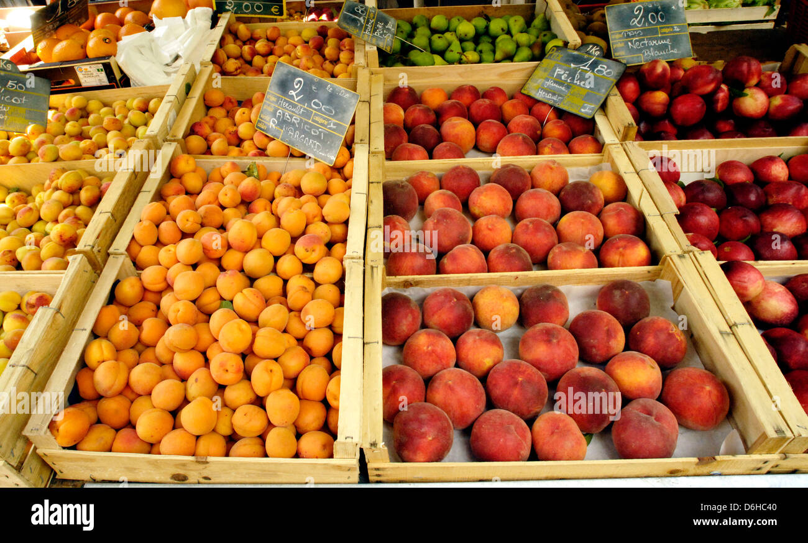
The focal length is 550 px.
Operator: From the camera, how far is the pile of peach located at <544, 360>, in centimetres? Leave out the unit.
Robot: 60.0
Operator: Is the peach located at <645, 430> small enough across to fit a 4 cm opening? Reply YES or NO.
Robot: NO
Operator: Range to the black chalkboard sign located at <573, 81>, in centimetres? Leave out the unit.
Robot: 91.7
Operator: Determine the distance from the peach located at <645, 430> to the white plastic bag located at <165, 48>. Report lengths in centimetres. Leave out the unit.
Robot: 107.0
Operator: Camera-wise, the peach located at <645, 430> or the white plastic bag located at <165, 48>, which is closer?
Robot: peach
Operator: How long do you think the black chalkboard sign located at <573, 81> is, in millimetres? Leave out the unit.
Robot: 158
